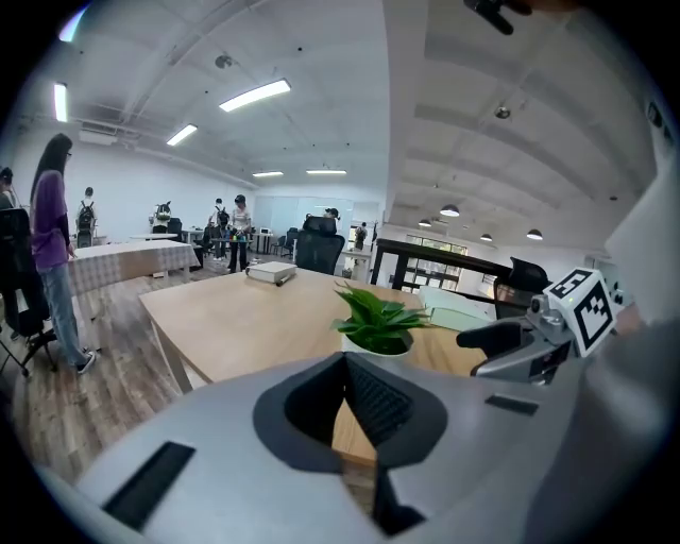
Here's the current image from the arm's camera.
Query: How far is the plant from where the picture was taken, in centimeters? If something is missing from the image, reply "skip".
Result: 20 centimetres
